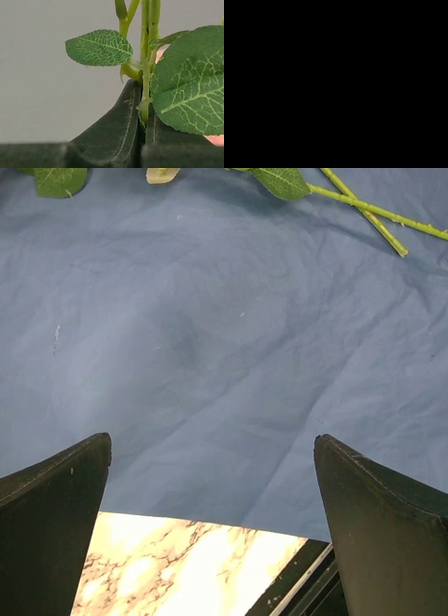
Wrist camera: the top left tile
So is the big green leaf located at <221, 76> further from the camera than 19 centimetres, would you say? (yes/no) No.
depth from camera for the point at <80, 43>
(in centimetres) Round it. Estimated at 12 centimetres.
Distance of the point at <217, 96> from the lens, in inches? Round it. 4 inches or so.
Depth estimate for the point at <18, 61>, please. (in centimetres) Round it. Roughly 46 centimetres.
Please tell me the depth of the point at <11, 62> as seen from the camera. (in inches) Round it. Estimated at 18 inches.
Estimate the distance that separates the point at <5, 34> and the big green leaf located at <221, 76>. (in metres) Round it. My estimate is 0.39 metres.
